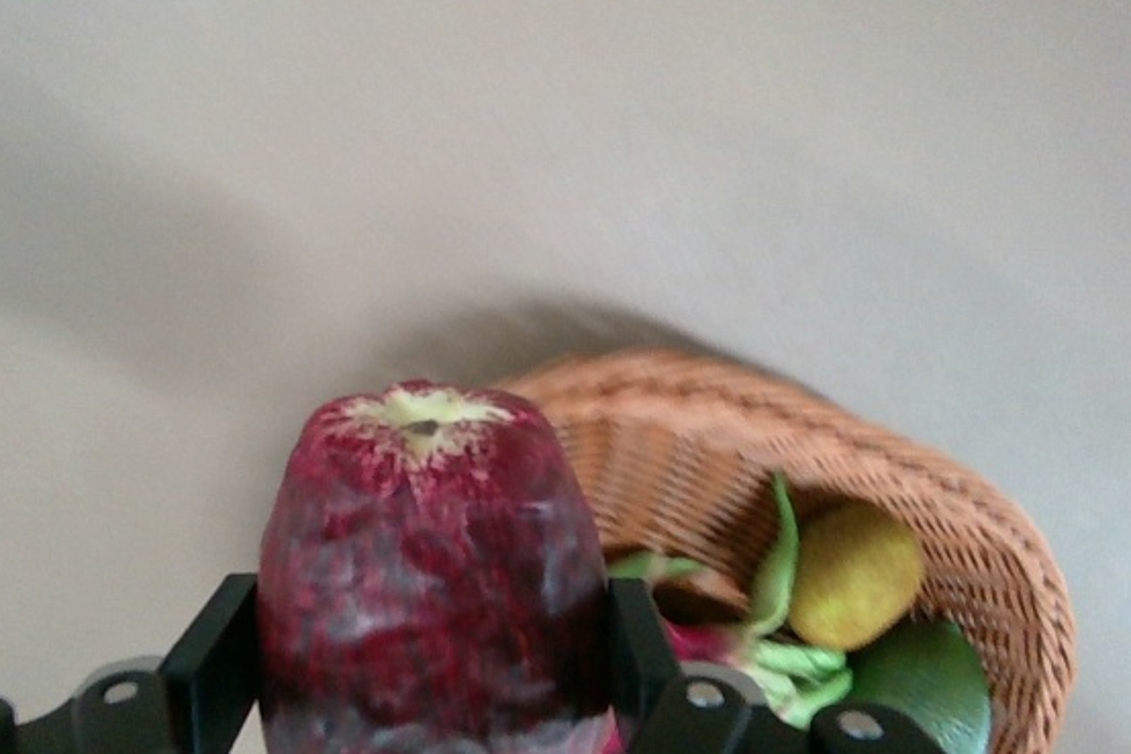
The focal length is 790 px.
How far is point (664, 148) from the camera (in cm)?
32.7
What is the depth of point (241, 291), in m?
0.318
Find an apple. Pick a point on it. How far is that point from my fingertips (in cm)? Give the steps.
Where the fingertips would meet: at (434, 639), depth ≈ 16.4 cm
Apple: at (433, 581), depth ≈ 12.5 cm
Ahead = object depth − fingertip depth = 12.5 − 16.4 = -3.9 cm
Right of the fingertips ≈ 0.2 cm
Down from the fingertips ≈ -2.4 cm
Distance = √(ahead² + right² + down²) = √((-3.9)² + 0.2² + (-2.4)²) = 4.6 cm
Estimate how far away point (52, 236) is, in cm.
30.1
